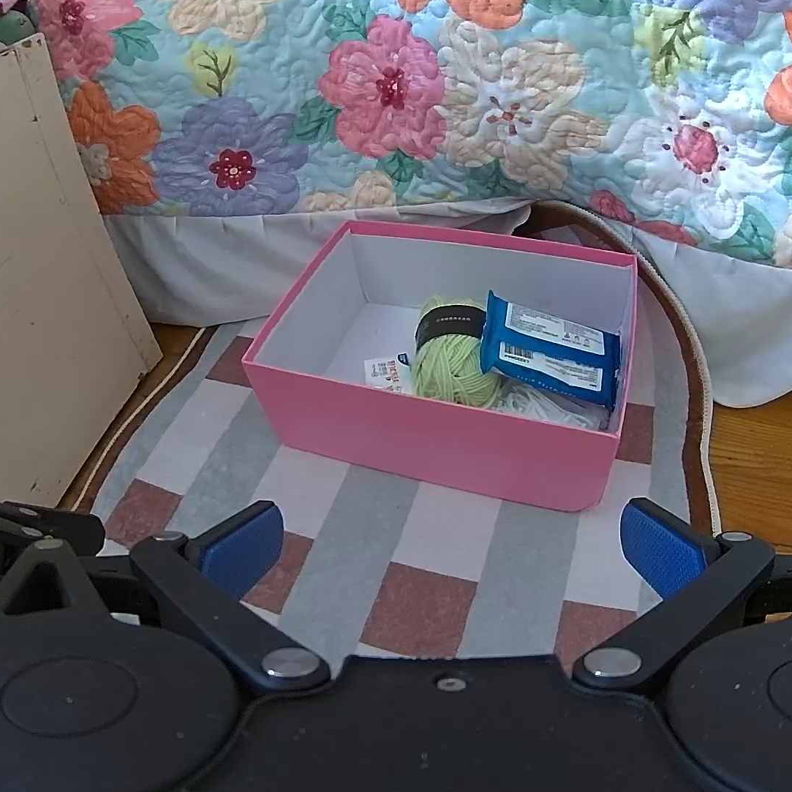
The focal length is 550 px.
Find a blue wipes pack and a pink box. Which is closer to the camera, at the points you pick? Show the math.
Blue wipes pack: at (551, 350), depth ≈ 44.8 cm
Pink box: at (437, 444), depth ≈ 39.3 cm
Compare the depths: 39.3 < 44.8
Answer: pink box
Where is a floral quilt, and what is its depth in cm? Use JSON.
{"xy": [526, 43], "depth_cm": 35.4}
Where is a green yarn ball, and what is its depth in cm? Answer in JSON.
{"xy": [453, 363], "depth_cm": 43.6}
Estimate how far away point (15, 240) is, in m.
0.344
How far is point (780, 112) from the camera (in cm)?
31.6
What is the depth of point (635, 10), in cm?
32.9
